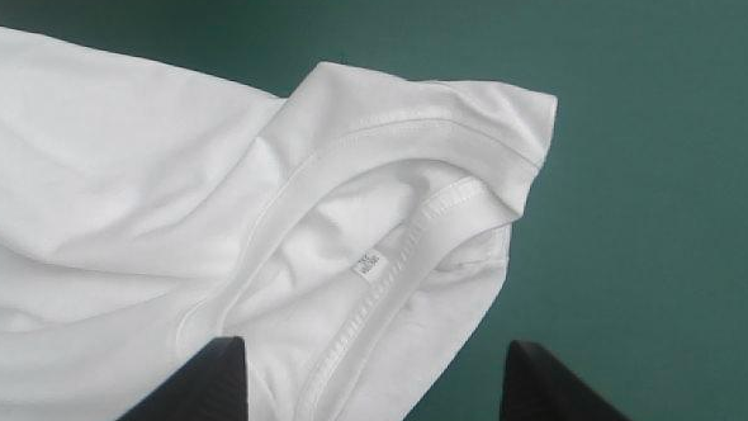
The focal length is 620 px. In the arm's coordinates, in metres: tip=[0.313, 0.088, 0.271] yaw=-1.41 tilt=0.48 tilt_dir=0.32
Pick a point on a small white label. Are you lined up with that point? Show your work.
Small white label: at (365, 263)
Spot straight below the gripper: (398, 326)
Offset right in the picture ≈ -0.016 m
Offset up in the picture ≈ 0.031 m
Picture right, in the arm's axes = (cos(yaw), sin(yaw)) = (cos(-1.41), sin(-1.41)) = (0.160, -0.987)
Picture up, in the arm's axes = (-sin(yaw), cos(yaw)) = (0.987, 0.160)
Move = offset right × picture right + offset up × picture up = -0.016 × (0.160, -0.987) + 0.031 × (0.987, 0.160) = (0.028, 0.021) m
Target = tip + move = (0.313, 0.088) + (0.028, 0.021) = (0.341, 0.109) m
Distance to move = √(0.028² + 0.021²) = 0.035 m
Lined up (within 0.02 m)? 0.035 ≥ 0.02, so no
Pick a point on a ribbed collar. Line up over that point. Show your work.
Ribbed collar: at (342, 337)
Spot straight below the gripper: (398, 326)
Offset right in the picture ≈ -0.026 m
Offset up in the picture ≈ -0.006 m
Picture right, in the arm's axes = (cos(yaw), sin(yaw)) = (cos(-1.41), sin(-1.41)) = (0.160, -0.987)
Picture up, in the arm's axes = (-sin(yaw), cos(yaw)) = (0.987, 0.160)
Move = offset right × picture right + offset up × picture up = -0.026 × (0.160, -0.987) + (-0.006) × (0.987, 0.160) = (-0.010, 0.025) m
Target = tip + move = (0.313, 0.088) + (-0.010, 0.025) = (0.303, 0.113) m
Distance to move = √((-0.010)² + 0.025²) = 0.027 m
Lined up to begin with (within 0.02 m)? 0.027 ≥ 0.02, so no
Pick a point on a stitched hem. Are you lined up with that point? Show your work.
Stitched hem: at (465, 145)
Spot straight below the gripper: (398, 326)
Offset right in the picture ≈ 0.030 m
Offset up in the picture ≈ 0.085 m
Picture right, in the arm's axes = (cos(yaw), sin(yaw)) = (cos(-1.41), sin(-1.41)) = (0.160, -0.987)
Picture up, in the arm's axes = (-sin(yaw), cos(yaw)) = (0.987, 0.160)
Move = offset right × picture right + offset up × picture up = 0.030 × (0.160, -0.987) + 0.085 × (0.987, 0.160) = (0.089, -0.016) m
Target = tip + move = (0.313, 0.088) + (0.089, -0.016) = (0.402, 0.072) m
Distance to move = √(0.089² + (-0.016)²) = 0.090 m
Lined up (within 0.02 m)? 0.090 ≥ 0.02, so no
